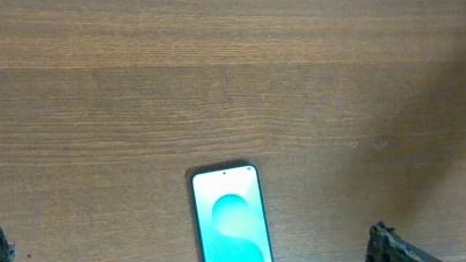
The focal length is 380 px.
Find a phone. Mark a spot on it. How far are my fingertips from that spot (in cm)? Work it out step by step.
Where the fingertips would meet: pixel (190, 249), depth ≈ 9.5 cm
Phone: pixel (228, 201), depth ≈ 41.0 cm
Forward = object depth - fingertip depth = 41.0 - 9.5 = 31.5 cm
Right of the fingertips ≈ 3.8 cm
Down from the fingertips ≈ 5.9 cm
Distance = √(forward² + right² + down²) = √(31.5² + 3.8² + 5.9²) = 32.3 cm
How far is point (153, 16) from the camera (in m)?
0.437
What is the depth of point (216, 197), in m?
0.408
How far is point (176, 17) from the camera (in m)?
0.441
